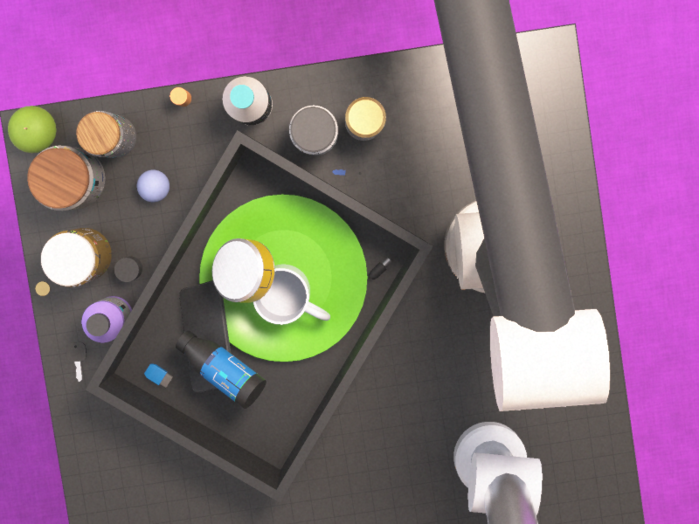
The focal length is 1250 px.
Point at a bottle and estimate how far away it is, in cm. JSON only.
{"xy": [222, 368], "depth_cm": 166.7}
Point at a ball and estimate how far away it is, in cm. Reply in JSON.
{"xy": [153, 186], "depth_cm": 172.3}
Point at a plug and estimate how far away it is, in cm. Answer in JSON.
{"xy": [158, 375], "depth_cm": 177.3}
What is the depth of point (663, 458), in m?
2.729
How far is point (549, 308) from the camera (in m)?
1.295
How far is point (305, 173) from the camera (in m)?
1.648
